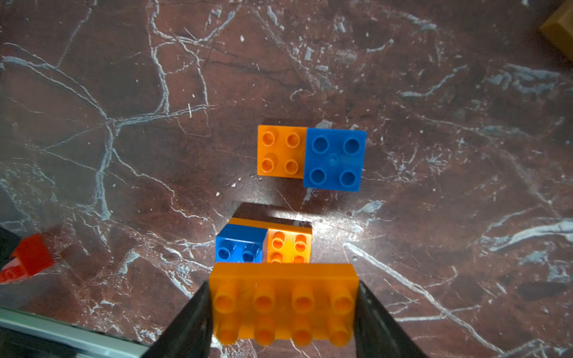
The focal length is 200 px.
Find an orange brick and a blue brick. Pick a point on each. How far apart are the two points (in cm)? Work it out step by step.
Orange brick: at (295, 302), depth ≈ 8.4 cm
Blue brick: at (335, 147), depth ≈ 10.9 cm
Offset in the image plane ≈ 6.8 cm
Depth offset = 10.9 - 8.4 = 2.5 cm
Straight-line distance = √(offset in the image plane² + depth offset²) = √(6.8² + 2.5²) = 7.2 cm
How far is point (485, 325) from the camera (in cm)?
15.1
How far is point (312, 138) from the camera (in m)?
0.11
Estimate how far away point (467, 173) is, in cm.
13.1
